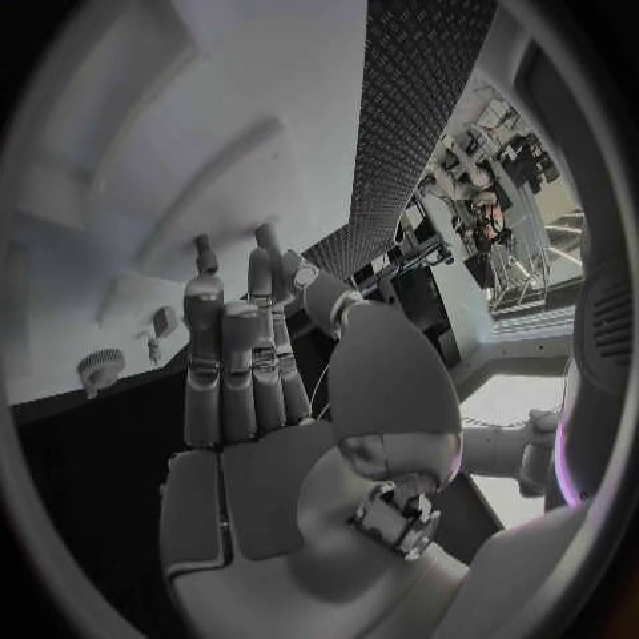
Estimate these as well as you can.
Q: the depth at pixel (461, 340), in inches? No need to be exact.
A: About 110 inches from the camera.
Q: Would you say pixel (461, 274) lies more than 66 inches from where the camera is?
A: yep
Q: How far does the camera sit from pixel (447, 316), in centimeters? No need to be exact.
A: It's 293 centimeters away.
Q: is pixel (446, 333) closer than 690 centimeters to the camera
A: yep
